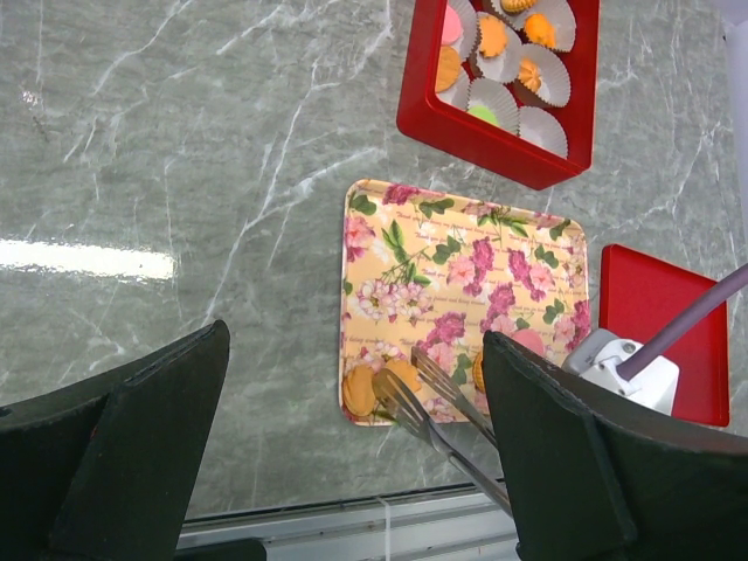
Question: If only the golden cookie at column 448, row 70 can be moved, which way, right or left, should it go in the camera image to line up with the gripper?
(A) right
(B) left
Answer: B

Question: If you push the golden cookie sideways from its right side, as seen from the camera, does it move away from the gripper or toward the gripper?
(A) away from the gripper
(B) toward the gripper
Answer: B

